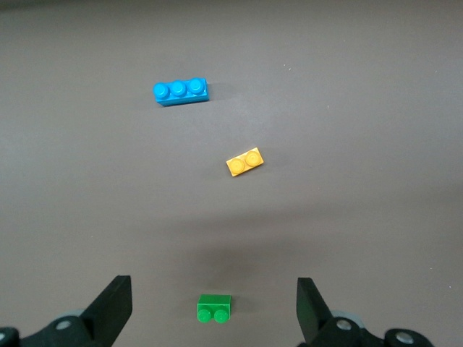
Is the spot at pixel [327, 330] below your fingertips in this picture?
yes
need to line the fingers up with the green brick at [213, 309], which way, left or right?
left
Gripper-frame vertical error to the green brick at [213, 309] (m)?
0.217 metres down
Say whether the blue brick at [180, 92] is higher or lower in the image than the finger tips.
higher
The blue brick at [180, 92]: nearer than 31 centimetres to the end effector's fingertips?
no
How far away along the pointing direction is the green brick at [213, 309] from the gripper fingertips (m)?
0.339 metres
